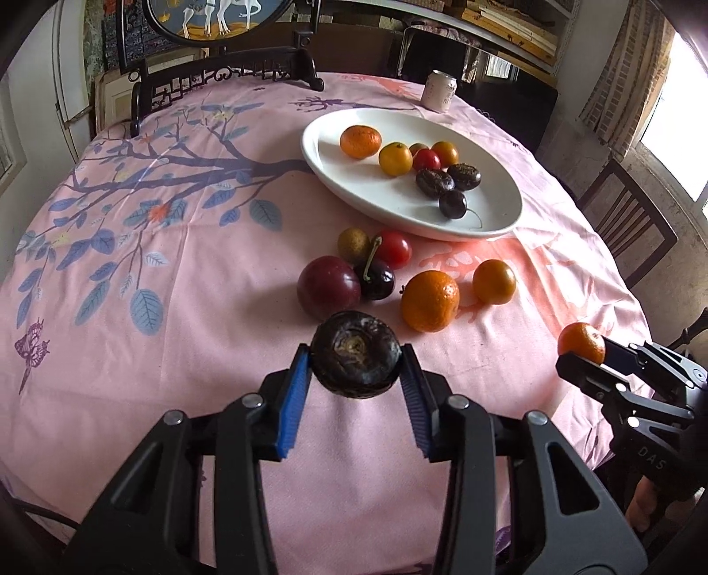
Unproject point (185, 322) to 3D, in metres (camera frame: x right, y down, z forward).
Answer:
(-0.112, 0.028, 0.154)

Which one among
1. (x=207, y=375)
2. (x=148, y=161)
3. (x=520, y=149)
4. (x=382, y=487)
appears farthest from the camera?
(x=520, y=149)

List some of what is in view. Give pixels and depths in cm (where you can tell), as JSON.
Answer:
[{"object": "counter", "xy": [133, 376], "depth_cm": 12.3}, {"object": "dark wrinkled fruit", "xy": [356, 361], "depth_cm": 11.2}, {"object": "mandarin", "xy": [581, 342], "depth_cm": 12.1}, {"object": "white plate", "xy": [500, 221]}]

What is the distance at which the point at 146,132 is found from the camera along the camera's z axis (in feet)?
1.00

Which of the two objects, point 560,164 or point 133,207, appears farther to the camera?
point 560,164

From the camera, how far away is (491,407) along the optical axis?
0.15 metres

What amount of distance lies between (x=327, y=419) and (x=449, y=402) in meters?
0.09

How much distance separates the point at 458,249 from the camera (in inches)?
9.23

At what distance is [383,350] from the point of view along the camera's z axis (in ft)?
0.38

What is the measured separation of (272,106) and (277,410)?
0.44m

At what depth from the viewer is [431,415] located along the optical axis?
2.76 inches

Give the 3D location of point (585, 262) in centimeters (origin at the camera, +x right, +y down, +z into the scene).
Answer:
(30.8, -2.4, 26.5)

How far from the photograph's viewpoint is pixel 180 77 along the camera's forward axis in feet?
1.06

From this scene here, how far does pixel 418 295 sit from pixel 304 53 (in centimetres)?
56.3

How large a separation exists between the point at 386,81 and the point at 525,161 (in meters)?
0.43

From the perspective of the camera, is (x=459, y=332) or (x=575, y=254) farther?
(x=575, y=254)

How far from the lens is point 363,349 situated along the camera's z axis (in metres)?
0.12

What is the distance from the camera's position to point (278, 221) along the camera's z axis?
0.22 m
